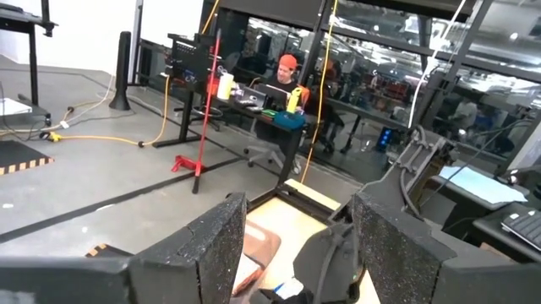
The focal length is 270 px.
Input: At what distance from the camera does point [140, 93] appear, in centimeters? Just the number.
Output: 415.0
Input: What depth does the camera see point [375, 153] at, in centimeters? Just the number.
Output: 371.0
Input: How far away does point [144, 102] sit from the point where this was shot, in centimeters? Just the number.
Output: 383.7
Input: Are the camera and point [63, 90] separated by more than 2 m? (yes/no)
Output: yes
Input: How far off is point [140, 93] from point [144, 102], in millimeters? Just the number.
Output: 424
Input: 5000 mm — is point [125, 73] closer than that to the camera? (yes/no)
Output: yes
